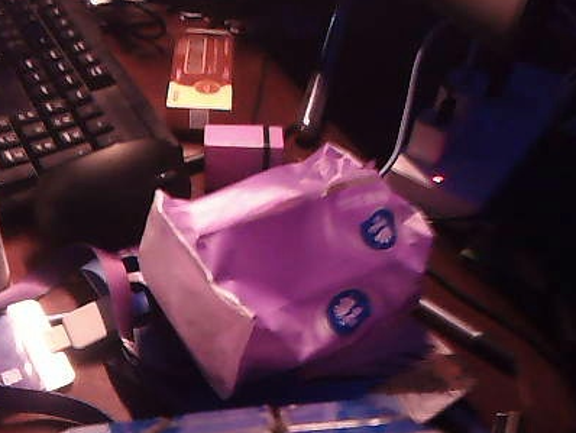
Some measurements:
Seen from the camera, the point at [392, 233] lies at a depth of 13.7 inches.
In the real scene, the point at [492, 387] and the point at [41, 158] are separated by 12.4 inches, point to point.
The camera sees the point at [517, 81] at a depth of 23.1 inches.
Of the point at [497, 170] and the point at [492, 387], the shallower in depth is the point at [492, 387].
Depth-wise, of the point at [159, 90] and the point at [41, 158], the nearer is the point at [41, 158].
